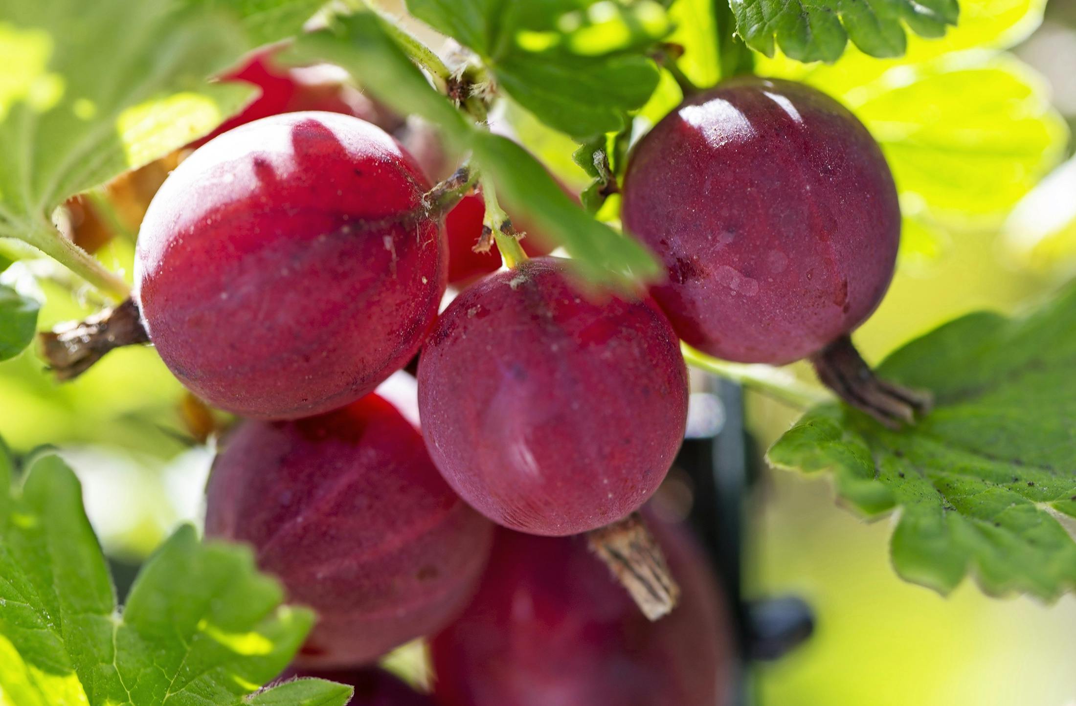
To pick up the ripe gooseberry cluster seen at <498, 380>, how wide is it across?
Roughly 4.0 centimeters.
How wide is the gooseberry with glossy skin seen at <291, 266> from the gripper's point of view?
Roughly 1.8 centimeters.
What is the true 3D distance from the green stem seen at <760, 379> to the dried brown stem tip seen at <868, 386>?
Roughly 1.1 centimeters.
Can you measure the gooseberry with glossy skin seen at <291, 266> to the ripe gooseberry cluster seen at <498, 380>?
Roughly 1.3 centimeters.
